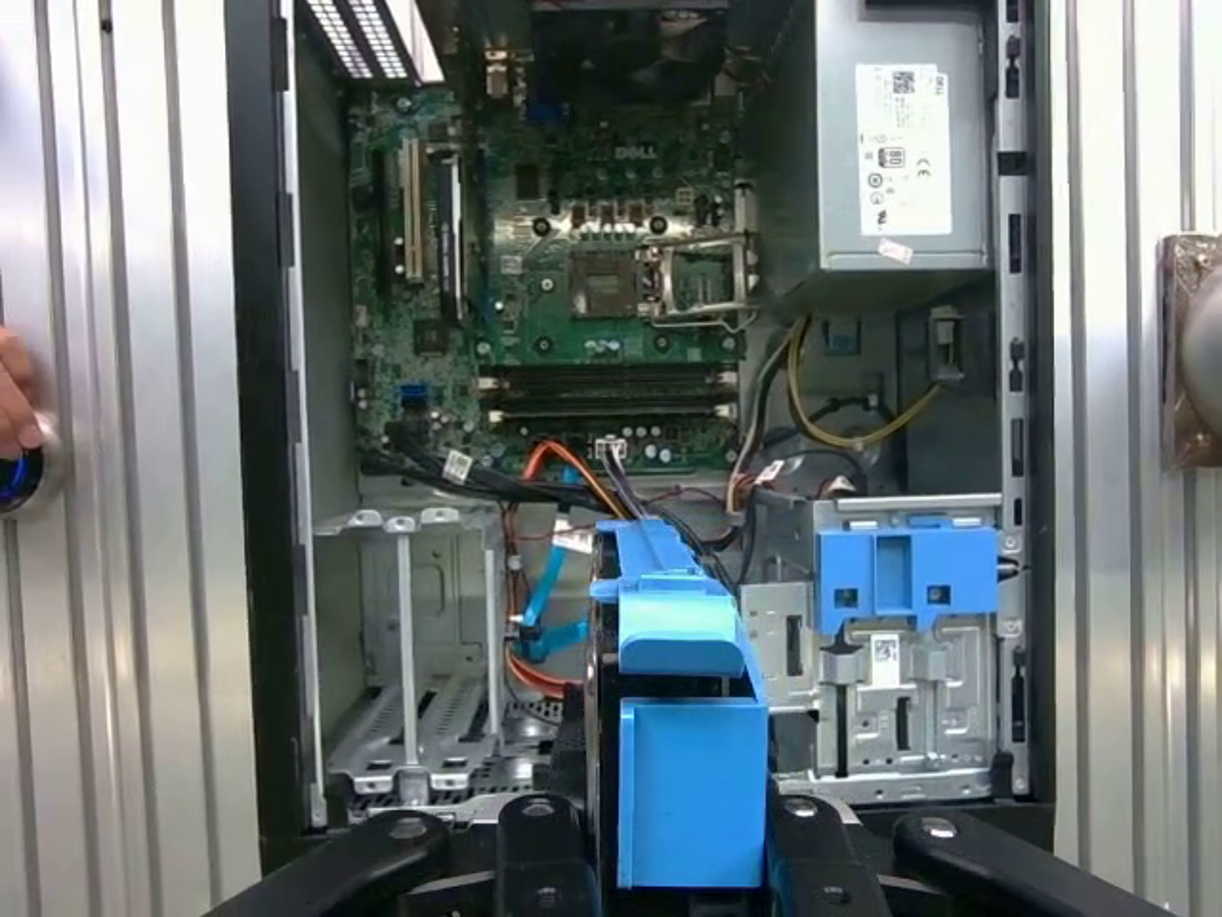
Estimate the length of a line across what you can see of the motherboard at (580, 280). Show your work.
Real size ≈ 24.6 cm
Edges: (353, 278), (749, 283)
Size in pixels = √((749 − 353)² + (283 − 278)²) = 396 px
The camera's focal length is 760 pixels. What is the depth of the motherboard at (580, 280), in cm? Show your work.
Depth = focal length × real size / size in pixels = 760 × 24.6 / 396 = 47.2 cm
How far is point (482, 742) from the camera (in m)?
0.374
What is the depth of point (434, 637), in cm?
49.9
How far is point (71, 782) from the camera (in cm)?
49.8
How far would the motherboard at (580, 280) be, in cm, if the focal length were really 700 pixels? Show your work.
Depth = focal length × real size / size in pixels = 700 × 24.6 / 396 = 43.5 cm
